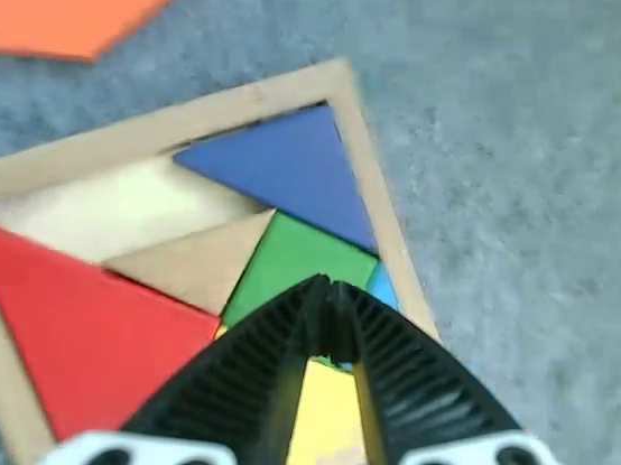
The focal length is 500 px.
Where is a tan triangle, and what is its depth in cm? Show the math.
Position in the image: (196, 268)
Opposite edges: (188, 236), (211, 312)
Size in the image = √((211 - 188)² + (312 - 236)²) = 79 px
Physical size ≈ 2.4 cm
Depth = focal length · physical size / size in the image = 500 · 2.4 / 79 = 15.2 cm
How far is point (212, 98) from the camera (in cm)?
15.5
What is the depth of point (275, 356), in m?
0.098
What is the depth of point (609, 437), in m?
0.200
